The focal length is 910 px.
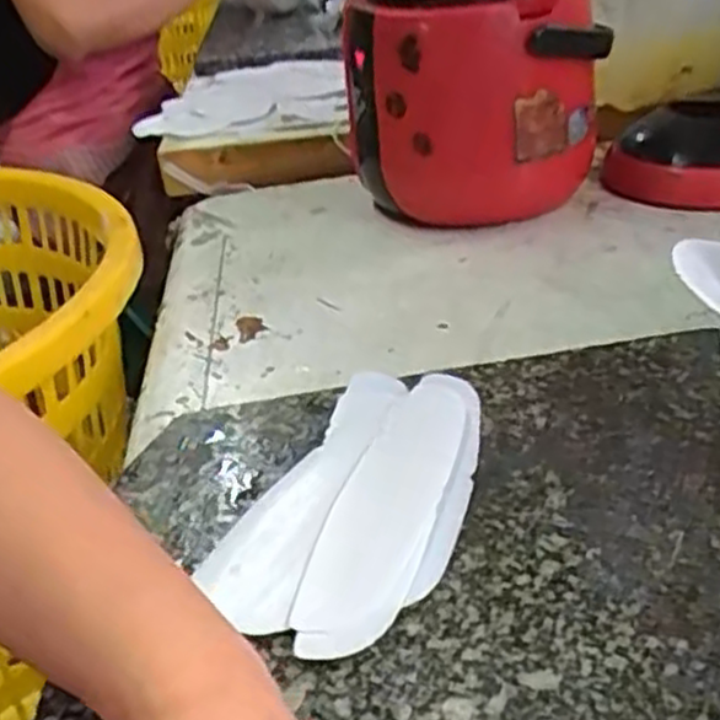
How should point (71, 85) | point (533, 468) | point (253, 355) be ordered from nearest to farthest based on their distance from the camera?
1. point (533, 468)
2. point (253, 355)
3. point (71, 85)

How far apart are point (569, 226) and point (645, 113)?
0.150m

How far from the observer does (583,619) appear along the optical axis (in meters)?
0.316

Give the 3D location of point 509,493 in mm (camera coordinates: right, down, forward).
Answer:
(63, 57, 380)

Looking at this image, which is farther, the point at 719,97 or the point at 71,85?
the point at 71,85

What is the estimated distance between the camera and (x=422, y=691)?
29.9 centimetres

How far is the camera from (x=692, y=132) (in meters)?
0.667

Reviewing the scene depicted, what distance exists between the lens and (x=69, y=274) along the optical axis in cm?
75.8

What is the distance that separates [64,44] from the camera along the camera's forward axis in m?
0.929

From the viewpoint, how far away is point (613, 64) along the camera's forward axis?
75.0 centimetres

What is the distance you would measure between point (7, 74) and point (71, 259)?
0.462 meters

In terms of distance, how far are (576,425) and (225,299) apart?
0.282m

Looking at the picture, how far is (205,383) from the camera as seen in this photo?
52.6cm

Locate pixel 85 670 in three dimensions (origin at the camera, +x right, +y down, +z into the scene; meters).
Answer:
(-0.076, 0.087, 0.254)

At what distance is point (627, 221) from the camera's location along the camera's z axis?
65.2 centimetres

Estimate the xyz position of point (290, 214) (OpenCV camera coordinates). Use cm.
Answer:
(-5.6, -11.8, 74.7)

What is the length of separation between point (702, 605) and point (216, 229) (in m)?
0.506

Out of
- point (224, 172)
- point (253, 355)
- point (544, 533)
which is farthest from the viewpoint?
point (224, 172)

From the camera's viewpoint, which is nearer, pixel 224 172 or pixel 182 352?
pixel 182 352

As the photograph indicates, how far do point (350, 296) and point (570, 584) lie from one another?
30.3 cm

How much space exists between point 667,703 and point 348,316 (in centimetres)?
34.0

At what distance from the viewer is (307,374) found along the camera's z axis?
51.8 centimetres

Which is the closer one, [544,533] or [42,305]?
[544,533]
